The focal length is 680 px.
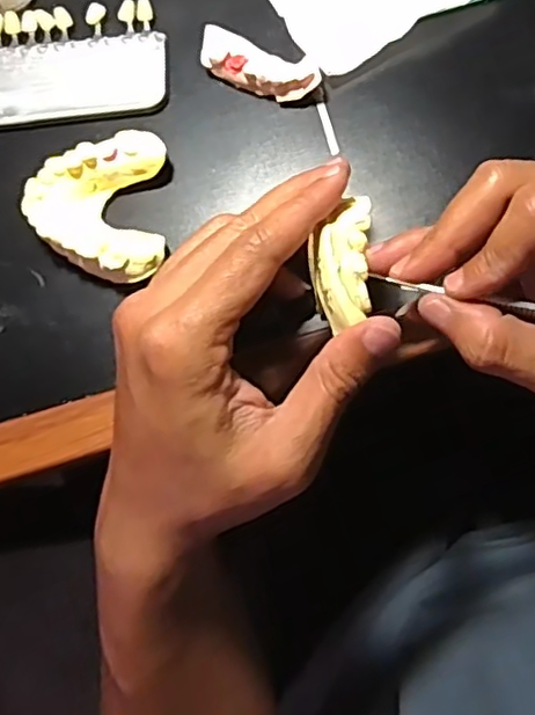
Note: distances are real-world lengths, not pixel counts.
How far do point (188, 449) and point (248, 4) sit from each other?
0.239 m

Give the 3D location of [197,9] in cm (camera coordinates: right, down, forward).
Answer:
(-3.7, -19.0, 35.4)

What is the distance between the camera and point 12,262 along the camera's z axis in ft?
1.144

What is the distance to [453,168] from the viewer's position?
1.041 ft

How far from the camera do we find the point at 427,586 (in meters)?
0.437

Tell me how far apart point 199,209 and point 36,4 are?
5.87 inches

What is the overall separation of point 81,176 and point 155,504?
156 millimetres

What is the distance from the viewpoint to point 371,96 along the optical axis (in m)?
0.330

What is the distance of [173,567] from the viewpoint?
0.930 feet

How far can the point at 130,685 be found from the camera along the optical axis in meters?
0.308

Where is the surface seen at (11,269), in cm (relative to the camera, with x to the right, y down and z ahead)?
(-11.5, -4.7, 34.8)

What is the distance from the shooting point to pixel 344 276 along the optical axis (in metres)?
0.252

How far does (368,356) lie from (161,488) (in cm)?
8.7

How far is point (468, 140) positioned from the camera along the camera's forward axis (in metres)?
0.320

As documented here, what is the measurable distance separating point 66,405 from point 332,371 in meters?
0.135

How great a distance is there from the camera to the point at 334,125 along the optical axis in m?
0.331

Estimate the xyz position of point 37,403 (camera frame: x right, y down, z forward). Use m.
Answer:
(-0.096, 0.014, 0.340)

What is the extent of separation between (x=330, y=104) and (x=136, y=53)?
0.342 feet
